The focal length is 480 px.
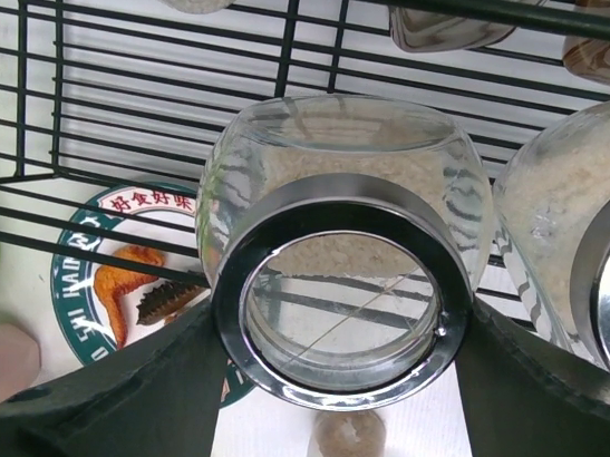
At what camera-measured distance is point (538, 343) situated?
9.5 centimetres

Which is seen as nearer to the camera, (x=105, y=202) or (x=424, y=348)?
(x=424, y=348)

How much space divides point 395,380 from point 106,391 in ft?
0.26

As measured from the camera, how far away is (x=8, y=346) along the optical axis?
433 mm

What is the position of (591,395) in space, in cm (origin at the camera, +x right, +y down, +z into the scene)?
(4.2, 2.4, 6.6)

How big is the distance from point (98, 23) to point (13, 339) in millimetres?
278

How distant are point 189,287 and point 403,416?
20.8 cm

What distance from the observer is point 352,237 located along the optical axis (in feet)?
0.41

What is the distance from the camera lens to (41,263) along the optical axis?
0.45 metres

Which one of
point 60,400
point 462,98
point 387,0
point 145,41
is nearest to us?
point 60,400

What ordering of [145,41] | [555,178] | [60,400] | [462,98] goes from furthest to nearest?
[145,41]
[462,98]
[555,178]
[60,400]

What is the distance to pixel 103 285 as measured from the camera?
0.41m

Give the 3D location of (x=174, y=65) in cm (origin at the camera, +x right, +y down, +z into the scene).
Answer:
(-9.7, -12.3, 37.6)

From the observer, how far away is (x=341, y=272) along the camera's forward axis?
0.13m

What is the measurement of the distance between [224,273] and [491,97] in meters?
0.28

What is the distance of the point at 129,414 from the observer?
3.03 inches

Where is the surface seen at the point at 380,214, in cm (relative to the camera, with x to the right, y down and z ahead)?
(1.8, -0.3, 11.3)

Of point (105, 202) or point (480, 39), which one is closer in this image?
point (480, 39)

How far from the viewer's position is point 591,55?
0.17 meters

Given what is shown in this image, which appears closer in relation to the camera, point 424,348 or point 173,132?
point 424,348

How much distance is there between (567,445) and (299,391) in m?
0.08

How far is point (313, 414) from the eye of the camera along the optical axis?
1.365ft

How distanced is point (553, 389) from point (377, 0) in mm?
94
